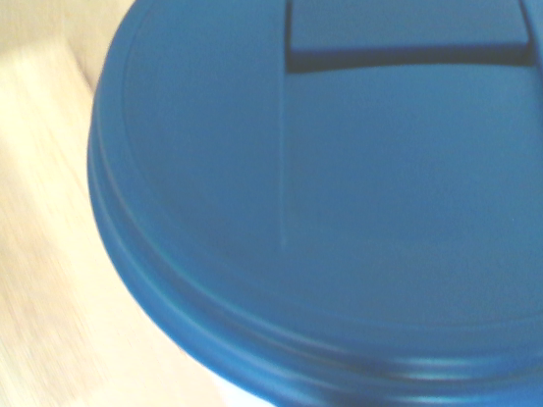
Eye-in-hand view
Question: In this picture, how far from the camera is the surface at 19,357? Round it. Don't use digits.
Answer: thirteen inches

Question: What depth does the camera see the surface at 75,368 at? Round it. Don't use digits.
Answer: thirteen inches

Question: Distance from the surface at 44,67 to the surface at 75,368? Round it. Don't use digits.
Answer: seven inches

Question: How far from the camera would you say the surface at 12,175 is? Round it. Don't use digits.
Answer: thirteen inches

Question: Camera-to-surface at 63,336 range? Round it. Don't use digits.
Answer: thirteen inches

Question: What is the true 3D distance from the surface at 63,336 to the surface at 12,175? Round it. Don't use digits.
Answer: four inches

